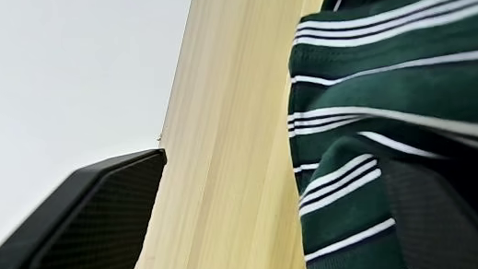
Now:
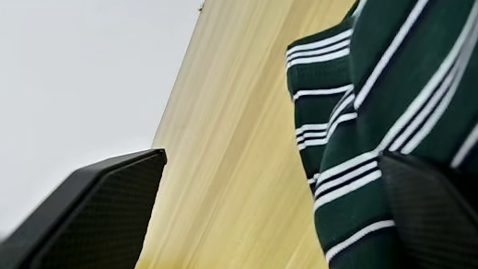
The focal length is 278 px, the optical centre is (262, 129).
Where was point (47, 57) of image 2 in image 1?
[3, 227]
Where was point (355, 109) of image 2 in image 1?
moved
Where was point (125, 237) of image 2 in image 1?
on the gripper
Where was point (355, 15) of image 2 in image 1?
moved
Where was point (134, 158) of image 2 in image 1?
on the gripper
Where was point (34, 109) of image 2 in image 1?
out of view
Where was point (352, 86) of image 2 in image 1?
moved
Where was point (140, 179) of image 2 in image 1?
on the gripper
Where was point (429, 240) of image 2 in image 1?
on the gripper
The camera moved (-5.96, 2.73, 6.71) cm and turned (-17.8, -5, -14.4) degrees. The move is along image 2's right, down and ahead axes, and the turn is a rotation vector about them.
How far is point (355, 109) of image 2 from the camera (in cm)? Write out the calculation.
In image 1: it moved, so can't triangulate
Depth ≈ 12.1 cm
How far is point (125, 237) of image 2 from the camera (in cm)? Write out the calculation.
In image 1: it moves with the camera, so can't triangulate
Depth ≈ 7.3 cm
